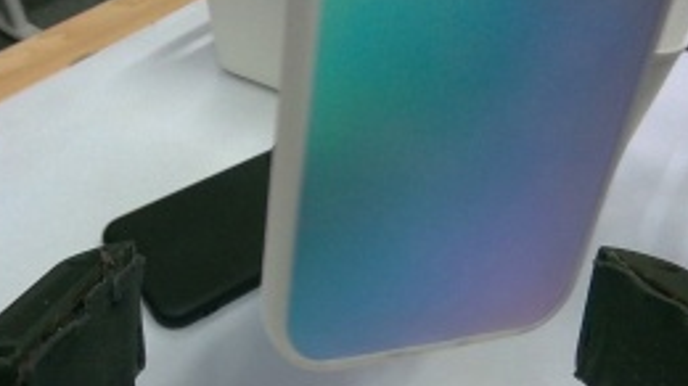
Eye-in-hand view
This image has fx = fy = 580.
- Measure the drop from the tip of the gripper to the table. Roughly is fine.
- I'd estimate 13 cm.
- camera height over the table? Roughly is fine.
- It's 22 cm up.
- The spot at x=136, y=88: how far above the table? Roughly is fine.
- It's 0 cm up.
